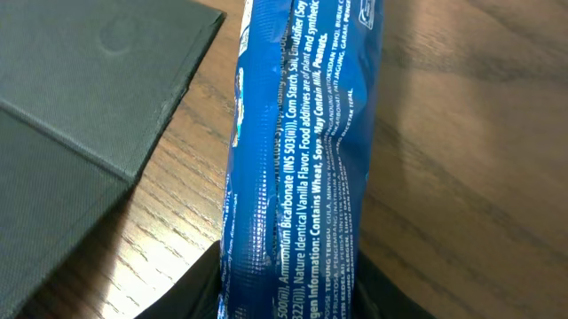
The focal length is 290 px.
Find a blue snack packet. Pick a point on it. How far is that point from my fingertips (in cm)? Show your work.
Where the fingertips would meet: pixel (280, 263), depth ≈ 9.5 cm
Blue snack packet: pixel (306, 76), depth ≈ 7.8 cm
Ahead = object depth - fingertip depth = 7.8 - 9.5 = -1.7 cm
Right of the fingertips ≈ 0.7 cm
Down from the fingertips ≈ -5.7 cm
Total distance = sqrt(ahead^2 + right^2 + down^2) = sqrt((-1.7)^2 + 0.7^2 + (-5.7)^2) = 6.0 cm
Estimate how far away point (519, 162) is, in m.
0.10
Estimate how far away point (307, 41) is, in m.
0.08
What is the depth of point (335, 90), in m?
0.08
